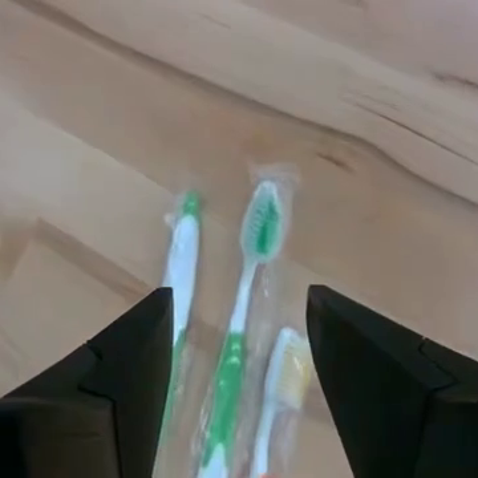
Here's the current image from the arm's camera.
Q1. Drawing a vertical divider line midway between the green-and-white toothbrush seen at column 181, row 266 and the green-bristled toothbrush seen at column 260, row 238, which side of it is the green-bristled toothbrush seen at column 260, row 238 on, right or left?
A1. Right

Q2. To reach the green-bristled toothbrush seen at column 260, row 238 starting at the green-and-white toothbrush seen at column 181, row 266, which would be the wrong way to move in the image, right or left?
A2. Left

